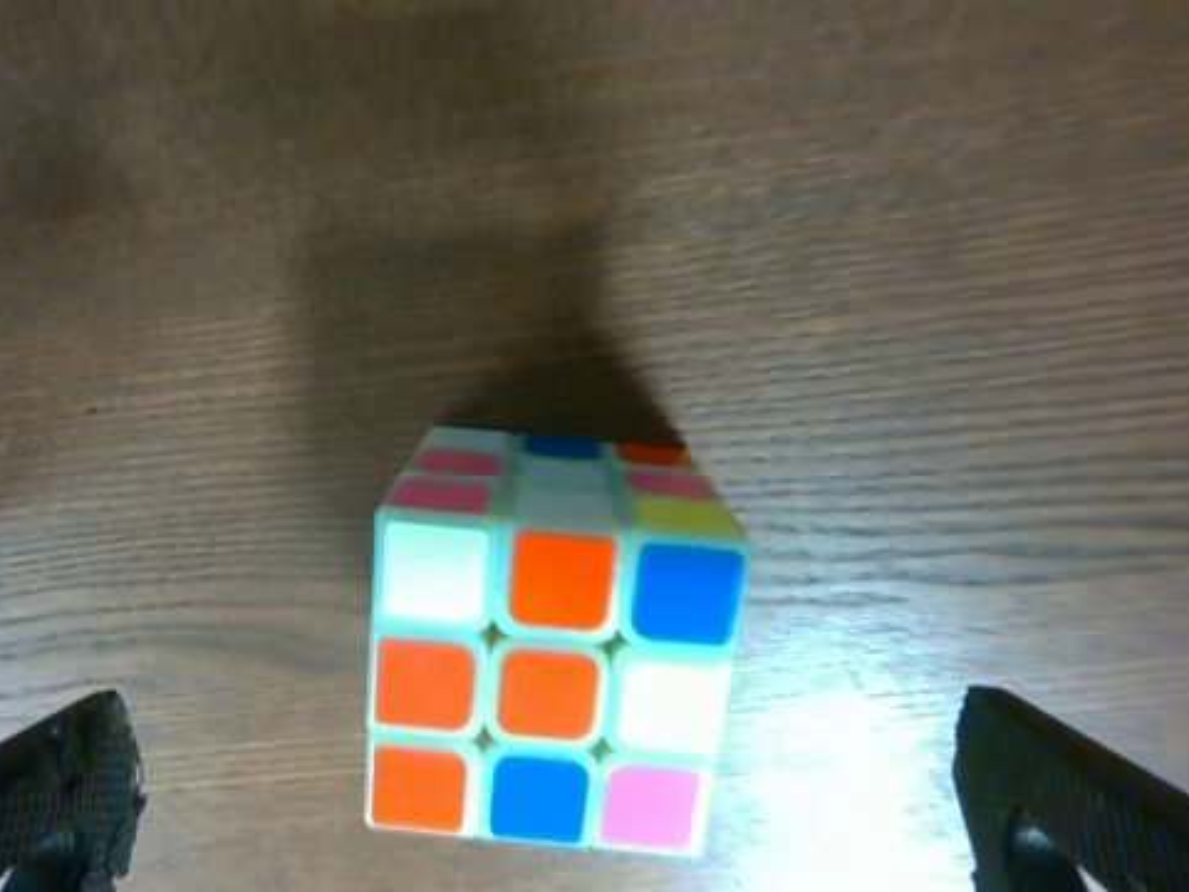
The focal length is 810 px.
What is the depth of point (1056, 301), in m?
0.162
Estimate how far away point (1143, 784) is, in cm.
6.7
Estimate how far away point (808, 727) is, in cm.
18.7
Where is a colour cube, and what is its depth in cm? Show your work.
Position in the image: (558, 541)
Endpoints: (372, 624), (732, 655)
Size in the image = √((732 - 372)² + (655 - 624)²) = 361 px
True size ≈ 5.5 cm
Depth = focal length · true size / size in the image = 810 · 5.5 / 361 = 12.3 cm
